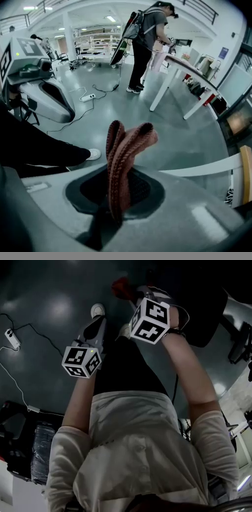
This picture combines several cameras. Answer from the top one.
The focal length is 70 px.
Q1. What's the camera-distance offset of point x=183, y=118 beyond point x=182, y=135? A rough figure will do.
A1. 19 centimetres

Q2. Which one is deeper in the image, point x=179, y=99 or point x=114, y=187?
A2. point x=179, y=99

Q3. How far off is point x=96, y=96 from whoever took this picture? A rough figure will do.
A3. 114 centimetres

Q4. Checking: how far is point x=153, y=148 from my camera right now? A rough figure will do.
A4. 82 centimetres

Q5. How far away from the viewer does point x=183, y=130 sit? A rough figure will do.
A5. 104 centimetres

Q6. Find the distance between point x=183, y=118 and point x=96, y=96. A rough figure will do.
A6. 155 centimetres

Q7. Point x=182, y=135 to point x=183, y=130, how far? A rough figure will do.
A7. 9 centimetres

